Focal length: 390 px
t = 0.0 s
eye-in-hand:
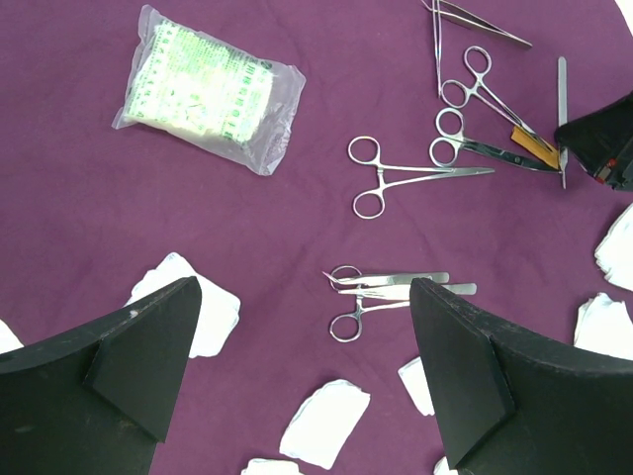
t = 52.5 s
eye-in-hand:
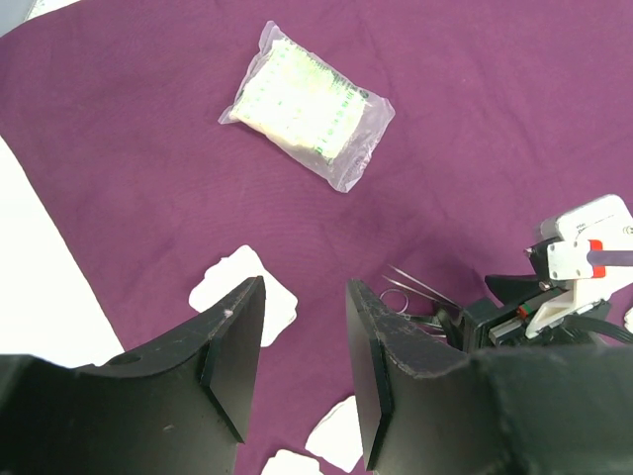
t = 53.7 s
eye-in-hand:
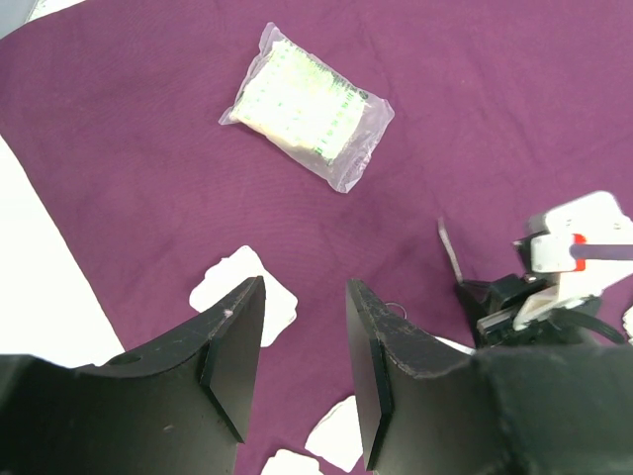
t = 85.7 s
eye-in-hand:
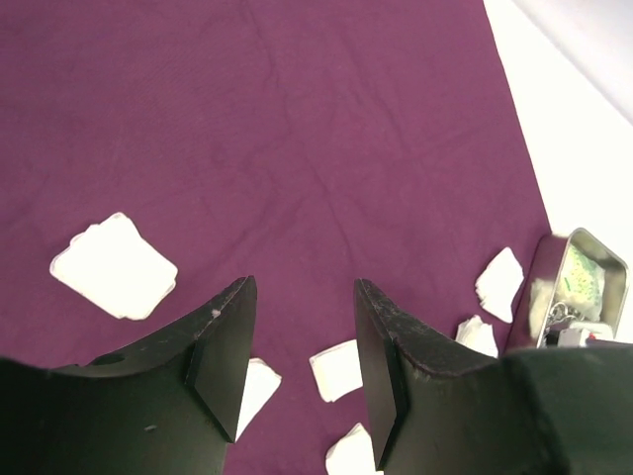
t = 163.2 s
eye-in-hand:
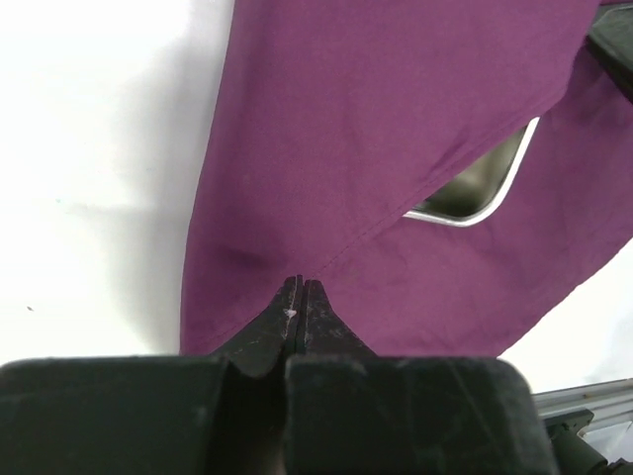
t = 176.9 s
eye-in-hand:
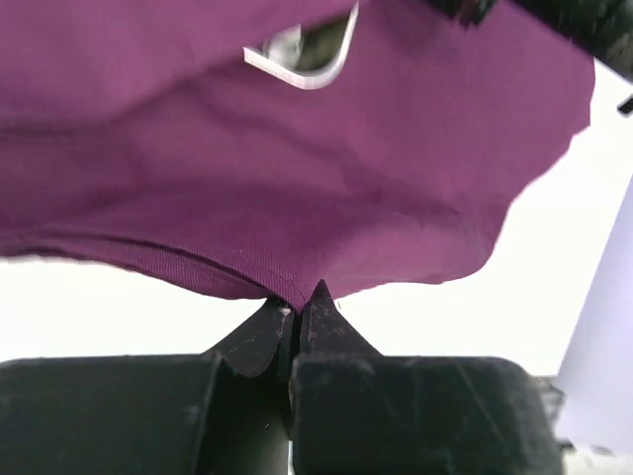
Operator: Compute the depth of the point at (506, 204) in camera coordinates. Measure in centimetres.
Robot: 43.2cm
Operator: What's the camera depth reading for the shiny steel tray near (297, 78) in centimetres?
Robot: 22.0cm
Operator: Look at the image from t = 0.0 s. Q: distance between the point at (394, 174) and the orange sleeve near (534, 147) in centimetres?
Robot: 14.4cm
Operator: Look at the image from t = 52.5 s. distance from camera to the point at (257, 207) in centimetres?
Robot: 32.7cm
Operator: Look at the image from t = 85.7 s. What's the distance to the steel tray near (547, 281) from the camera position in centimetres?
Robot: 48.7cm
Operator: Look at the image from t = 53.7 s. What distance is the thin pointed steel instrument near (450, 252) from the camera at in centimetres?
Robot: 36.3cm
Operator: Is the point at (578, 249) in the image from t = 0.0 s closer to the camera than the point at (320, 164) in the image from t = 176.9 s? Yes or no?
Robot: no
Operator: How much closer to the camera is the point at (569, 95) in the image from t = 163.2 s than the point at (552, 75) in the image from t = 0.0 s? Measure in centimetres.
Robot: 9.6cm
